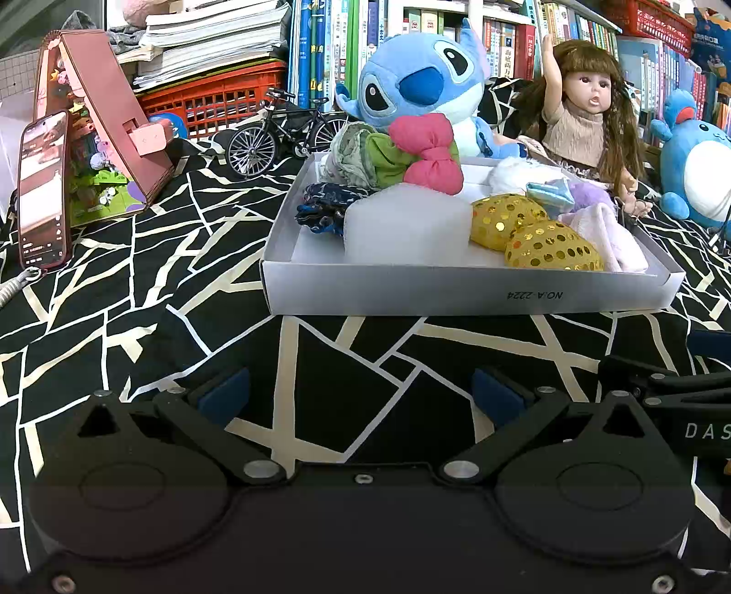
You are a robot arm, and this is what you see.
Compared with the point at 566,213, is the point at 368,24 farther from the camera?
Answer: Yes
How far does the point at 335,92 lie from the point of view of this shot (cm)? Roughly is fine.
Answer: 39
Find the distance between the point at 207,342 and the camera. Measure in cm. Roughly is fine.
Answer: 17
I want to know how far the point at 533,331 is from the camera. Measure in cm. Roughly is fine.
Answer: 18
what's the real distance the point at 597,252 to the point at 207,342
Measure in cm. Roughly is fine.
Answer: 26
